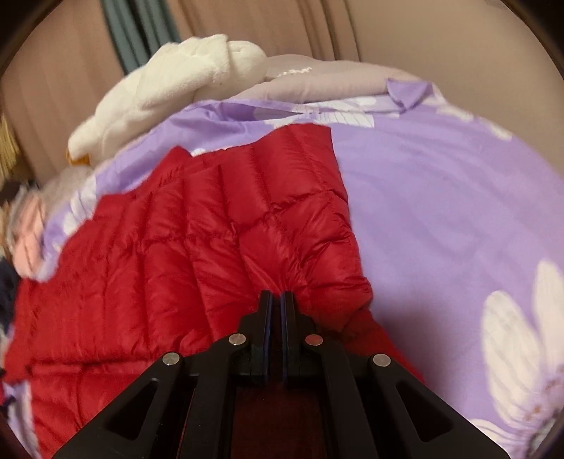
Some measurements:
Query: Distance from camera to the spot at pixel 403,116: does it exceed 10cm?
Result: Yes.
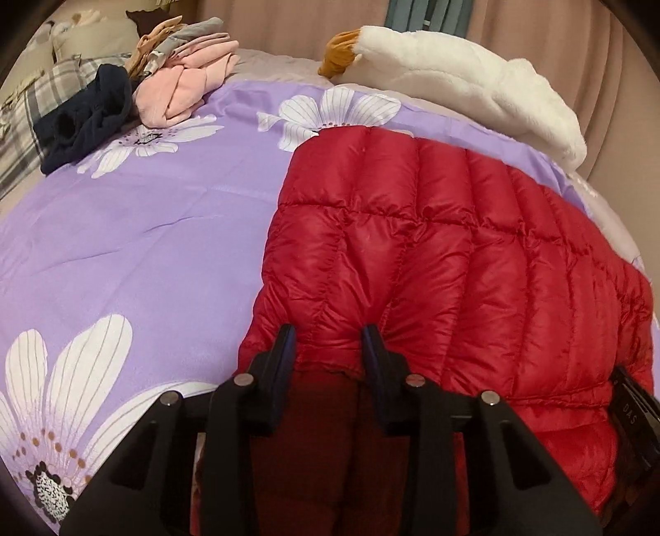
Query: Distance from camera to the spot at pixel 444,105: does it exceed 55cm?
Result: No.
